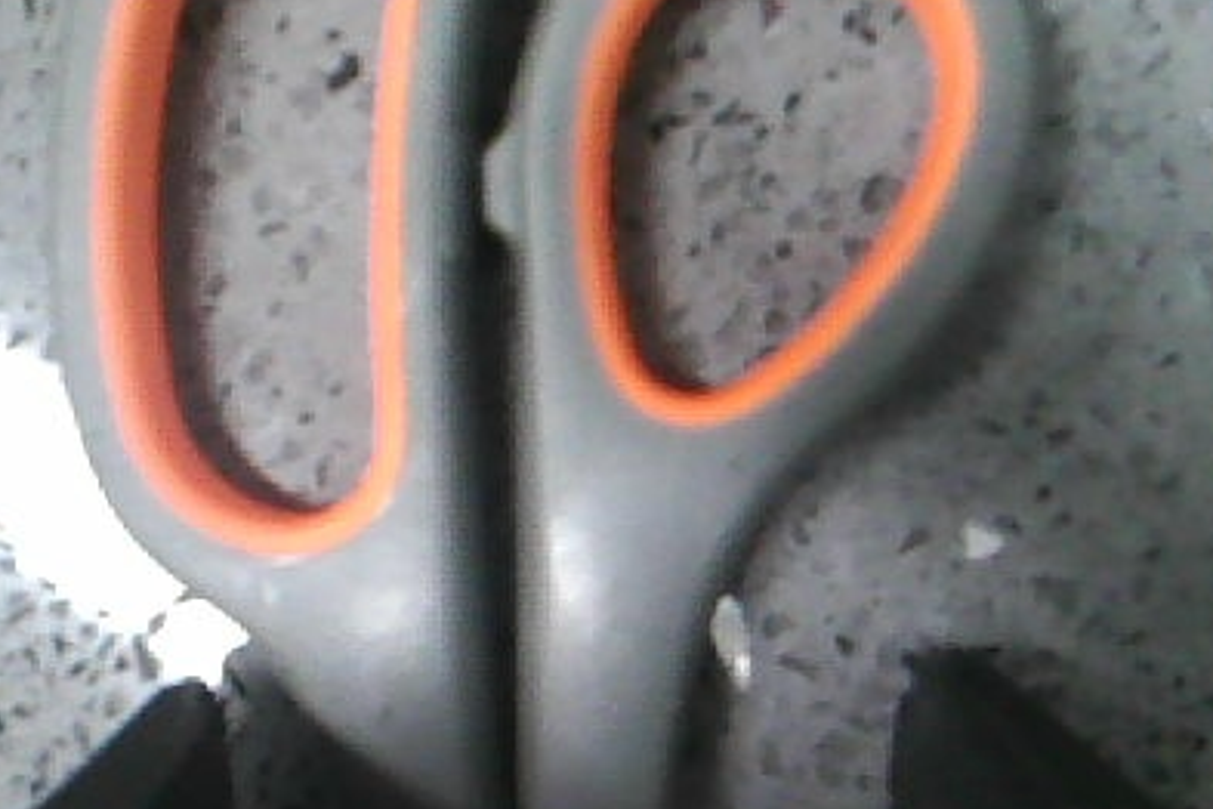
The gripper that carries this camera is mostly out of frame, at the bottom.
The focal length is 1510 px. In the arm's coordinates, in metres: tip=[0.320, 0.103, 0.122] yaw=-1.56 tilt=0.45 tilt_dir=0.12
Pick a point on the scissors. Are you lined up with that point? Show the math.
Scissors: at (495, 668)
Going straight down, the gripper lands at: (589, 779)
Error right in the image ~ -0.007 m
Error up in the image ~ 0.008 m
Image right, in the arm's axes = (cos(yaw), sin(yaw)) = (cos(-1.56), sin(-1.56)) = (0.011, -1.000)
Image up, in the arm's axes = (-sin(yaw), cos(yaw)) = (1.000, 0.011)
Move = error right * image right + error up * image up = -0.007 * (0.011, -1.000) + 0.008 * (1.000, 0.011) = (0.008, 0.007) m
New position = tip + move = (0.320, 0.103) + (0.008, 0.007) = (0.328, 0.110) m
Length of the move = sqrt(0.008**2 + 0.007**2) = 0.011 m
Lined up (within 0.02 m)? 0.011 < 0.02, so yes
